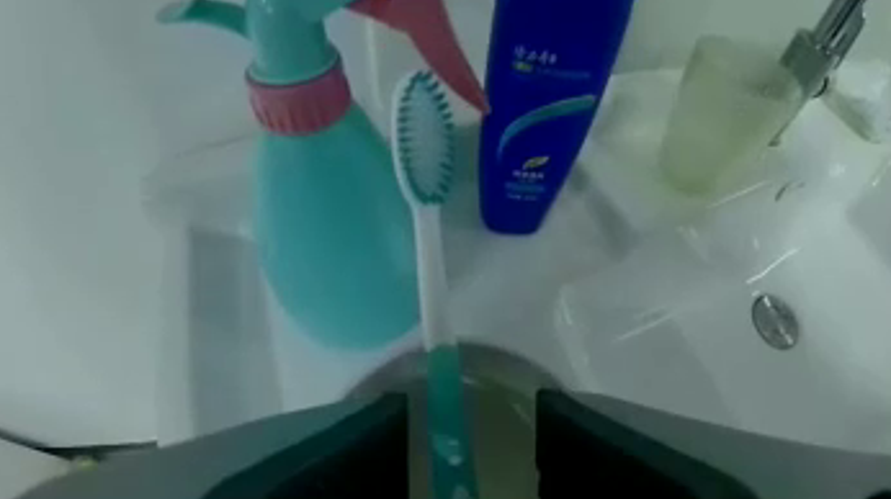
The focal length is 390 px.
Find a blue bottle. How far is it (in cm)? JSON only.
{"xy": [547, 78], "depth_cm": 15.8}
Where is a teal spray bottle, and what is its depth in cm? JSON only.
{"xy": [320, 181], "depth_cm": 12.4}
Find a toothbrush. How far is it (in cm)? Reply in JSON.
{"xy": [431, 297], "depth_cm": 10.5}
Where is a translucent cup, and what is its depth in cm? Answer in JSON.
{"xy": [727, 117], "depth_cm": 21.0}
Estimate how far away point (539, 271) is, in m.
0.239
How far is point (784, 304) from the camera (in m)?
0.369
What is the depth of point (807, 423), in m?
0.288
